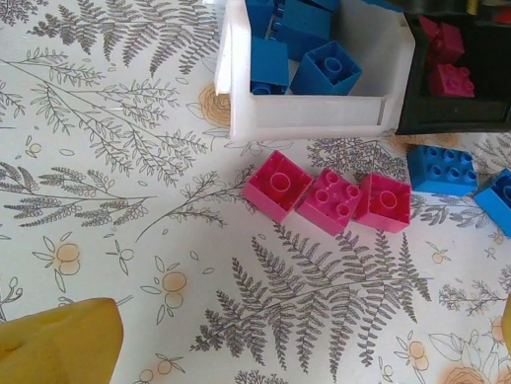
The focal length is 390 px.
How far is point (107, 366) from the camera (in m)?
0.090
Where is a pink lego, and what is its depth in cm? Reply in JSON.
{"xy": [332, 199], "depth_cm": 24.9}
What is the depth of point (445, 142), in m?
0.333
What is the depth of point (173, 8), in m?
0.303
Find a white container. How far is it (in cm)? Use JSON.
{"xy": [376, 35], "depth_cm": 27.7}
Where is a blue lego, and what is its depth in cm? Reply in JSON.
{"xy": [505, 199], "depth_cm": 29.7}
